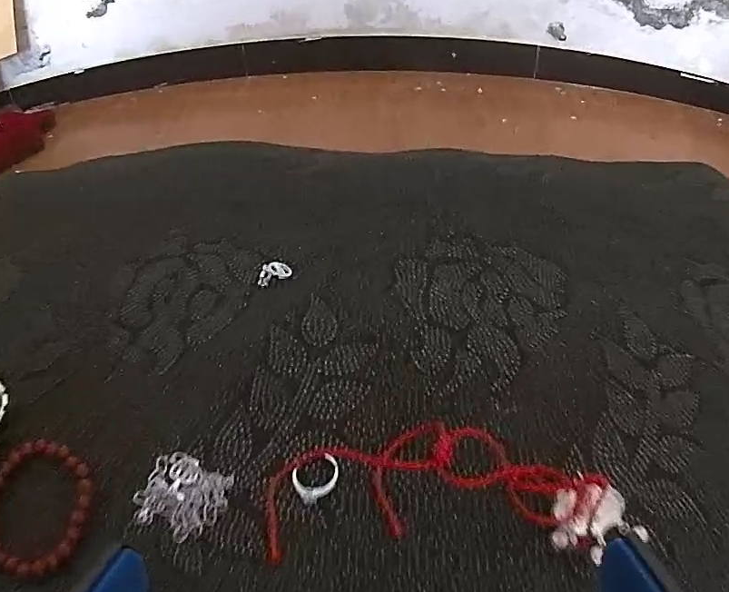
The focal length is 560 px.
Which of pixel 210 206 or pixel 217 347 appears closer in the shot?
pixel 217 347

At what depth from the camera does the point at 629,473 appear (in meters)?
0.21

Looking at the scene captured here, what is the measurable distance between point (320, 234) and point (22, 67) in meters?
1.65

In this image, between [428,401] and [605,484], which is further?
[428,401]

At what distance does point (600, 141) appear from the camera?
123.4 centimetres

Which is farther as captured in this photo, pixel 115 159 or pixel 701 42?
pixel 701 42

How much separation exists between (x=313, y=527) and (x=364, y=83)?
137.2cm

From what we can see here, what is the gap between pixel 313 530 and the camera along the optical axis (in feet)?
0.66

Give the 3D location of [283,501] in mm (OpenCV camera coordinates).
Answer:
(-33, 81, 209)

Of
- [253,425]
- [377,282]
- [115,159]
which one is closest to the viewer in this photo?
[253,425]

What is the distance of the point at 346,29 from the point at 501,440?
54.89 inches

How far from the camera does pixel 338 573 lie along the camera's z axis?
7.42 inches

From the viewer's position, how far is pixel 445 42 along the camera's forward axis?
137.6cm

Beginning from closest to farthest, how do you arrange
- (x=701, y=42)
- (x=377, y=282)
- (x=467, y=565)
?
(x=467, y=565), (x=377, y=282), (x=701, y=42)

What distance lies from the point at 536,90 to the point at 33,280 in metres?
1.39

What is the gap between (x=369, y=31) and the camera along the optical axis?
137.6cm

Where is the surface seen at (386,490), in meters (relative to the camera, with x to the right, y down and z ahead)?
(0.009, 0.077, 0.211)

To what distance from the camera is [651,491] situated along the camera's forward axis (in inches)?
8.06

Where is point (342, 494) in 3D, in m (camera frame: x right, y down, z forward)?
(-0.009, 0.078, 0.211)

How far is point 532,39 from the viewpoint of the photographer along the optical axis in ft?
4.43

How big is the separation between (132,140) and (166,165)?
1069mm

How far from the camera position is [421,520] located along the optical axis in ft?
0.66

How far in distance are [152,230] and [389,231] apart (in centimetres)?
14.5
